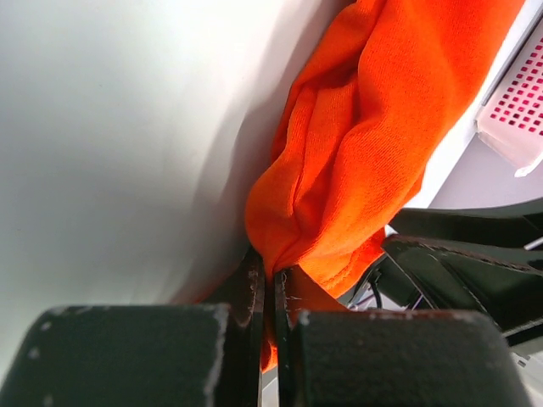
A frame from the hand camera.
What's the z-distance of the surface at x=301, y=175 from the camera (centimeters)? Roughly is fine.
11 centimeters
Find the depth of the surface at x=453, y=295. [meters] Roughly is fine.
0.21 meters
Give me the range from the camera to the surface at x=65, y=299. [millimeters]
83 millimeters
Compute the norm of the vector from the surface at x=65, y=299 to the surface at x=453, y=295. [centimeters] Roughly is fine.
21 centimeters
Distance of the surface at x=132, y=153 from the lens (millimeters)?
75 millimeters
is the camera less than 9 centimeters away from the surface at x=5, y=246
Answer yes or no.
Yes
